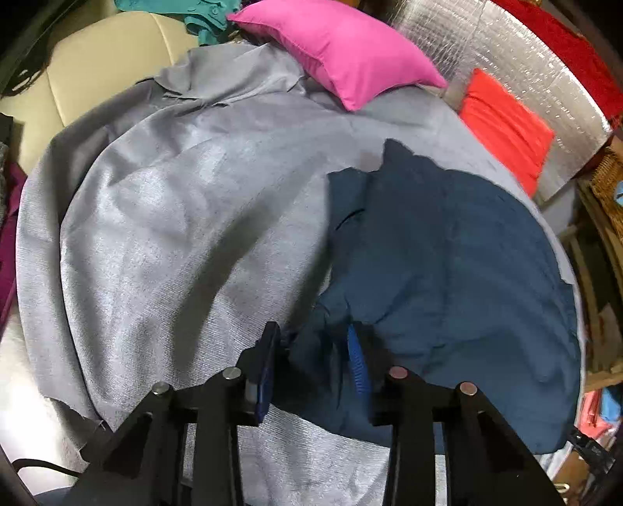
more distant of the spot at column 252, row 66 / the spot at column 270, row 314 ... the spot at column 252, row 66
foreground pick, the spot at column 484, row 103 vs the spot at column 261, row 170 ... the spot at column 261, row 170
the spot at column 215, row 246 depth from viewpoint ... 18 centimeters
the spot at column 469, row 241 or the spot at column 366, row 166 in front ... the spot at column 469, row 241
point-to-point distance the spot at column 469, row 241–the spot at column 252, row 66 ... 46 centimeters
